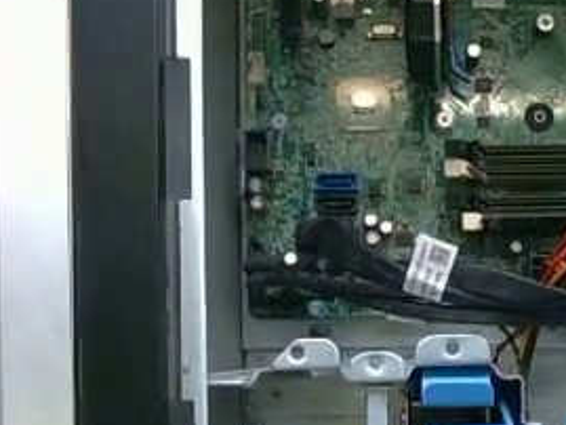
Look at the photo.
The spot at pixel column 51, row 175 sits 0.38 metres from the camera.
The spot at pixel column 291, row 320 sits 0.34 metres from the camera.
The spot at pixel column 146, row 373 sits 0.18 metres from the camera.
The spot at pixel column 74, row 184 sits 0.19 metres from the camera.
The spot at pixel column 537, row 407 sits 0.33 metres from the camera.
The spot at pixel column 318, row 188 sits 0.34 metres from the camera.
